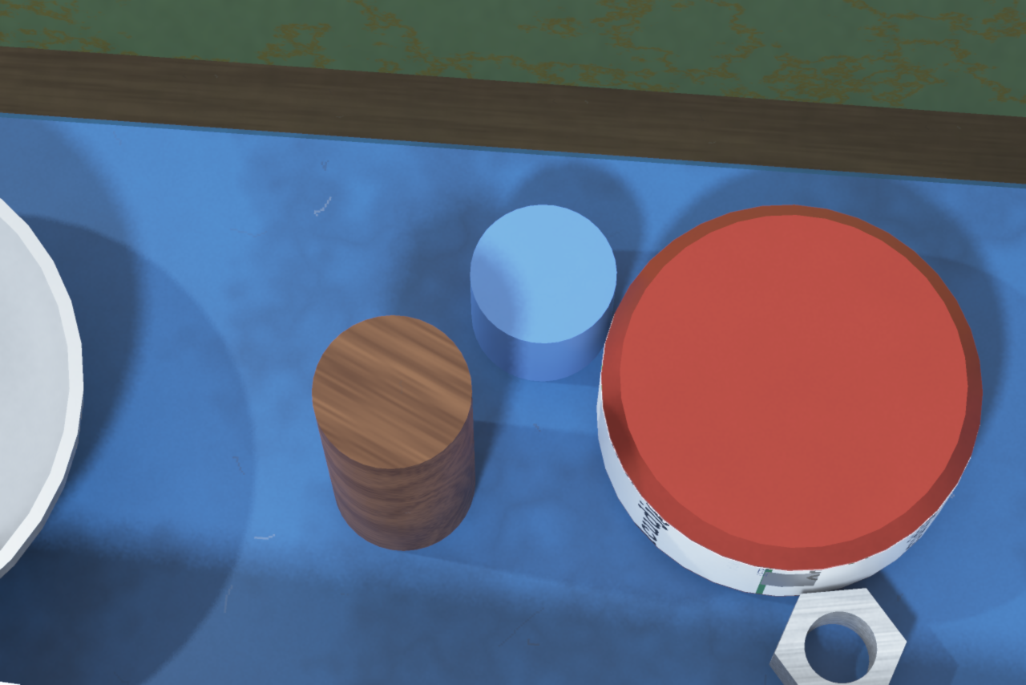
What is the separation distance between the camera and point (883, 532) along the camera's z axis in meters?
0.576

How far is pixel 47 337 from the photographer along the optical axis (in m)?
0.597

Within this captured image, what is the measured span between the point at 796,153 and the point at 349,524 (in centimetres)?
88.3

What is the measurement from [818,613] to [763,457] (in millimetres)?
39

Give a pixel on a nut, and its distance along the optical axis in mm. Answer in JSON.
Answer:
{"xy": [846, 614], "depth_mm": 593}

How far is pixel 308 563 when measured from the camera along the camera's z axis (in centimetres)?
60.8

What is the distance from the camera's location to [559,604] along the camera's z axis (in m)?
0.606

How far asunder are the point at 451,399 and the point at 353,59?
0.931m

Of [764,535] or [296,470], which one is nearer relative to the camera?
[764,535]

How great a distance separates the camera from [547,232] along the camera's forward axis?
1.974 feet

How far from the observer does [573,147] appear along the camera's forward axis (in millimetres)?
1458

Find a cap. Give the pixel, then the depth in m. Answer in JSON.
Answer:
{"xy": [542, 292], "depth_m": 0.597}

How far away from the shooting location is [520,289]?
1.960ft

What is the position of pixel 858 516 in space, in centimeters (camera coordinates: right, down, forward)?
(7.5, 3.8, 57.6)

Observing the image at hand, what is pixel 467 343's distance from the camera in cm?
62.5

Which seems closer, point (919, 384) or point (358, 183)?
point (919, 384)

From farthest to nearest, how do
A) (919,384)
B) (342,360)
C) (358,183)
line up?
(358,183), (919,384), (342,360)

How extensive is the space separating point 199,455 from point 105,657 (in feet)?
0.169

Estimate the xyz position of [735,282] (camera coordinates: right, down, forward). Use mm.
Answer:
(50, -13, 592)
